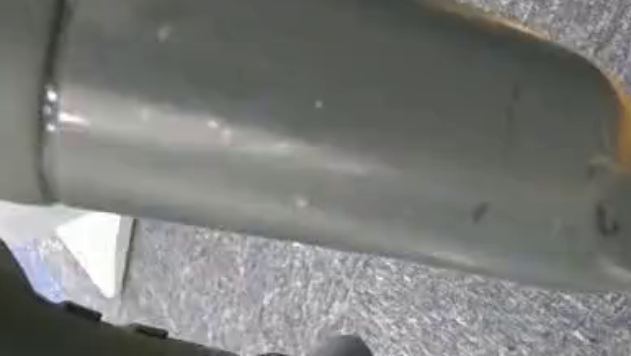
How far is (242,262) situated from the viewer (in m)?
1.01

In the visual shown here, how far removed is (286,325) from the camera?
956 millimetres

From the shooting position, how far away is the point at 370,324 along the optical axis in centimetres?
84.2

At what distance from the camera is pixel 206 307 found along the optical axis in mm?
1087

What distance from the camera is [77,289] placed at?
1.39 metres

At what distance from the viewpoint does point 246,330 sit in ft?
3.36

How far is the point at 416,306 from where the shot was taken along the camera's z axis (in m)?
0.79

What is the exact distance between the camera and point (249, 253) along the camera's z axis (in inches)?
39.12
